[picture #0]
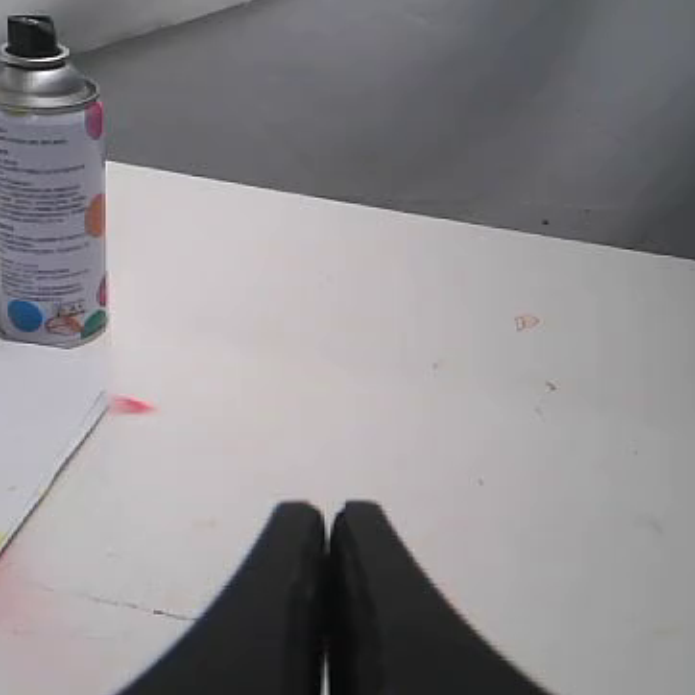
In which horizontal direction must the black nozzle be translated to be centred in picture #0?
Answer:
Right.
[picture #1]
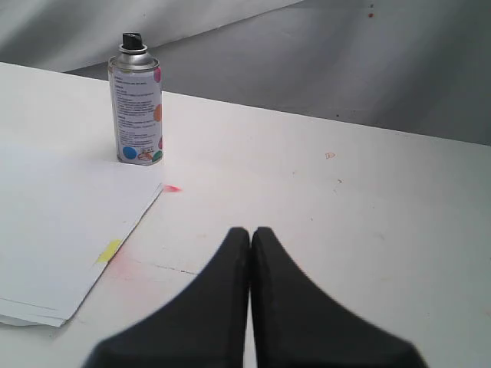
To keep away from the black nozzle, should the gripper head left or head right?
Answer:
Right.
